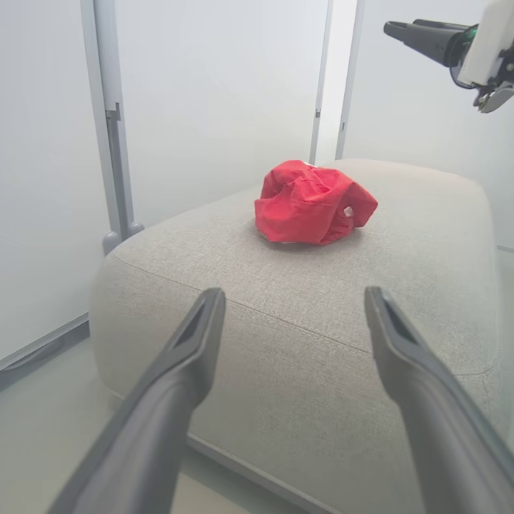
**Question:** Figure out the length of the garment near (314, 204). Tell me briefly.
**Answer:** Around 0.160 metres long.

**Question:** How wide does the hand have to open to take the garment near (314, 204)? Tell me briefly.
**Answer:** I'd estimate 0.099 metres.

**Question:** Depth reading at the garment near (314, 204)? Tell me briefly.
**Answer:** Roughly 0.420 metres from the viewpoint.

